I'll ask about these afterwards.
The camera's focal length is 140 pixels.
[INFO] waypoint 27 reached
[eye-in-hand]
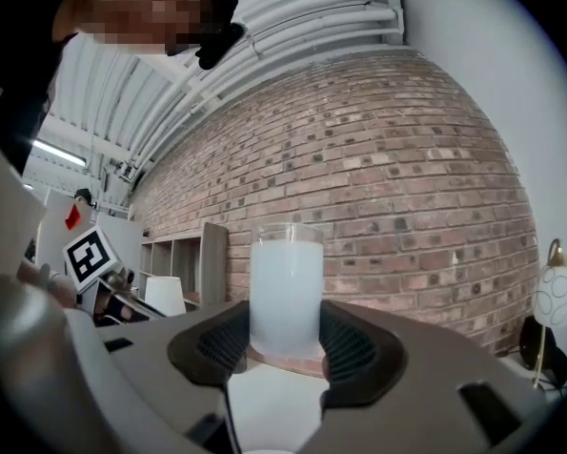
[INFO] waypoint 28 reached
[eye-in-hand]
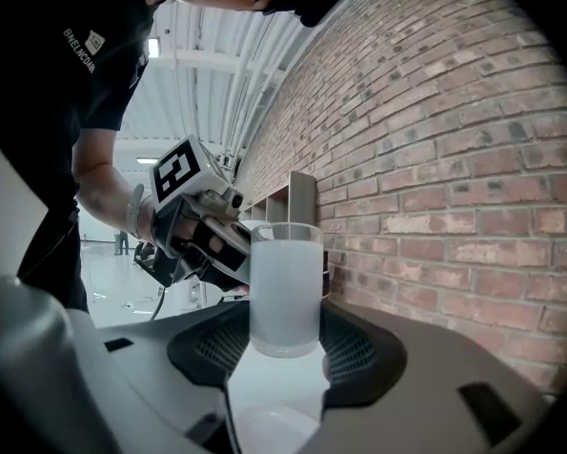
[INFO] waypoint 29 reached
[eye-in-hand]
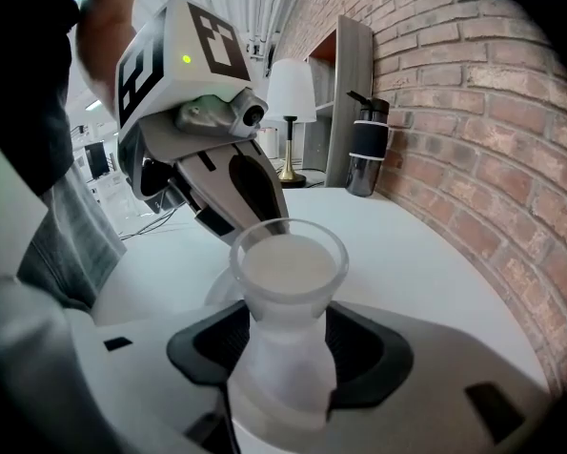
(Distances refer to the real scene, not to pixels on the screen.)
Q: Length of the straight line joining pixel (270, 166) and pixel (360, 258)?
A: About 6.6 inches
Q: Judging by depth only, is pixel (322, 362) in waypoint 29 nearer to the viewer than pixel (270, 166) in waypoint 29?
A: Yes
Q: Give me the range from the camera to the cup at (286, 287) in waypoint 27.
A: About 3.2 inches
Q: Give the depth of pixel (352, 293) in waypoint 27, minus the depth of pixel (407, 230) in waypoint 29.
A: 6.0 inches
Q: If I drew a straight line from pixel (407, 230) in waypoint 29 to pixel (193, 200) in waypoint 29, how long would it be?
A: About 13.9 inches
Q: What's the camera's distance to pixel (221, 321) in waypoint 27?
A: About 2.5 inches
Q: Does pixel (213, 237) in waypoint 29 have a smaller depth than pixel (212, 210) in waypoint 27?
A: Yes
